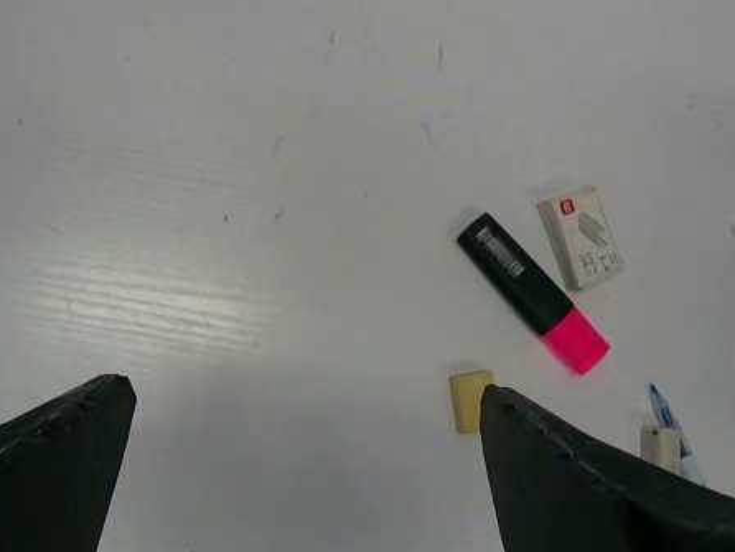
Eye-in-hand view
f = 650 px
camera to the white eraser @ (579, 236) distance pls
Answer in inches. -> 14.7 in
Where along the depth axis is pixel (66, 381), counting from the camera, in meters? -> 0.316 m
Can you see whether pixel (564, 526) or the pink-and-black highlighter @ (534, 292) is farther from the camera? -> the pink-and-black highlighter @ (534, 292)
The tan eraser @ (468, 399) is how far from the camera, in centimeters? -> 35.0 cm
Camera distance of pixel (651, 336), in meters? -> 0.393 m
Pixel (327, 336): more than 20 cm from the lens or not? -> yes
